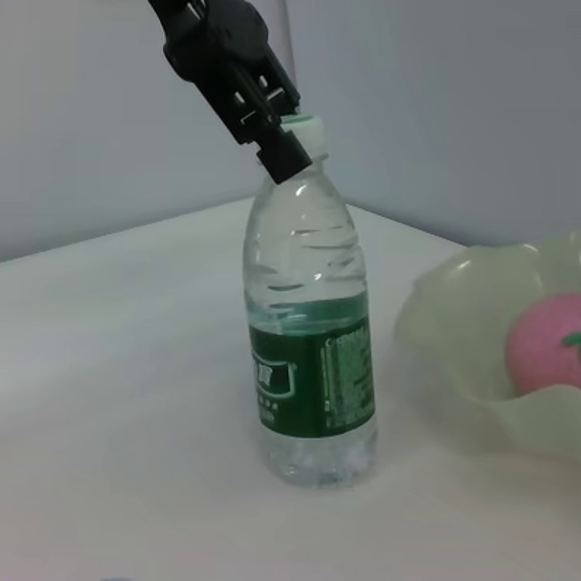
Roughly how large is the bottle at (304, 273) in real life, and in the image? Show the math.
Actual size ~ 17.9 cm
Endpoints: (292, 117), (321, 486)
Size in the image = sqrt((321 - 292)**2 + (486 - 117)**2) = 370 px
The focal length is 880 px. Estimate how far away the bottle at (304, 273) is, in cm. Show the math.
Depth = focal length * actual size / size in the image = 880 * 17.9 / 370 = 42.6 cm
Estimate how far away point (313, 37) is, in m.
0.859
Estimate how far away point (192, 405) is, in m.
0.528
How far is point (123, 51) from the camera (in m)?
0.850
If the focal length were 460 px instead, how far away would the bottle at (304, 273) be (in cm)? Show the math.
Depth = focal length * actual size / size in the image = 460 * 17.9 / 370 = 22.3 cm
